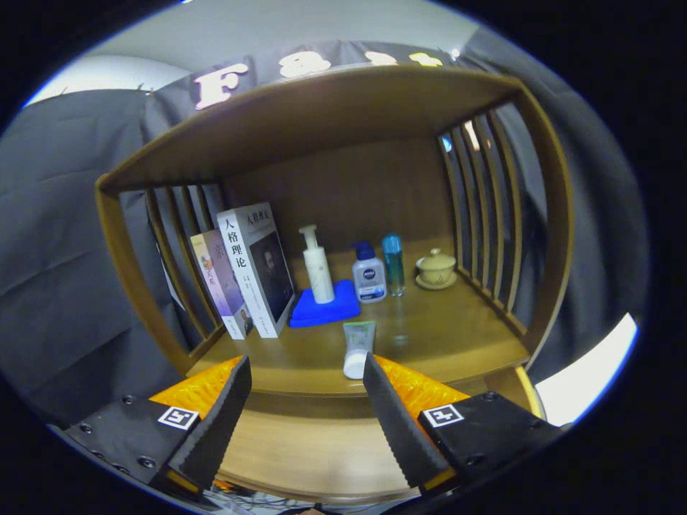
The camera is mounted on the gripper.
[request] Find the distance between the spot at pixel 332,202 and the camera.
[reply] 520 millimetres.
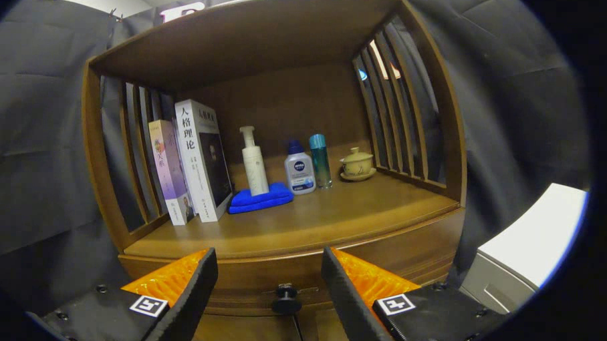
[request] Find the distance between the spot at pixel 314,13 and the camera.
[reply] 277 millimetres.
